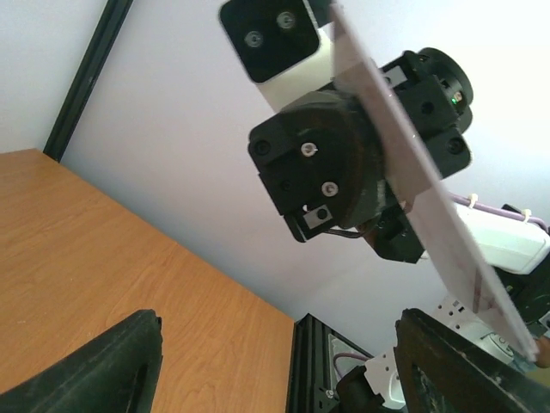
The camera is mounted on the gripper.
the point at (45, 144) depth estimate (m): 0.770
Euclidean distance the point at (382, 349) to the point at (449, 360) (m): 0.896
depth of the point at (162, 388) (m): 0.463
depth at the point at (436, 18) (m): 0.616
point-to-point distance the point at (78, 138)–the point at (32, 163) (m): 0.123
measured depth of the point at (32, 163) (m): 0.688
